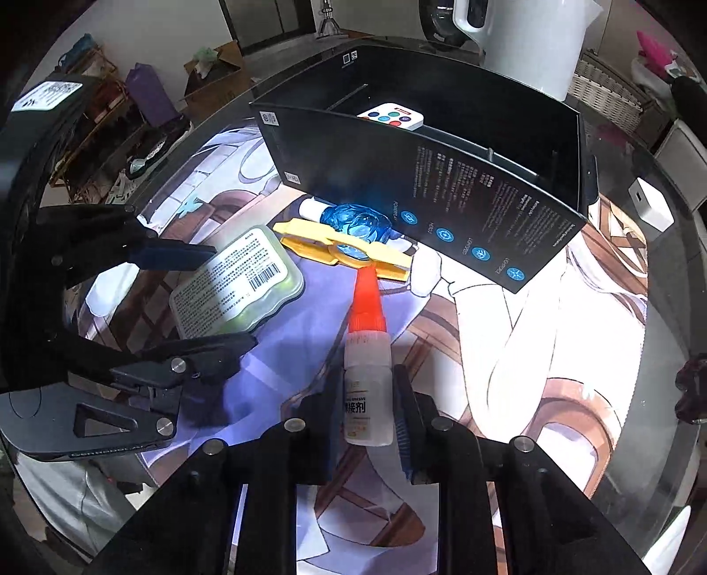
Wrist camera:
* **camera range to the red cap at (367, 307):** 126 millimeters
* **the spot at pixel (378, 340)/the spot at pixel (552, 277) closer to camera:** the spot at pixel (378, 340)
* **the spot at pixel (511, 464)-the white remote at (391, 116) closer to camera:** the spot at pixel (511, 464)
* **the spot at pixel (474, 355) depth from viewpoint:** 131 millimeters
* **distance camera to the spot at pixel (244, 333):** 129 millimeters
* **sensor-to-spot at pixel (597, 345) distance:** 125 millimeters
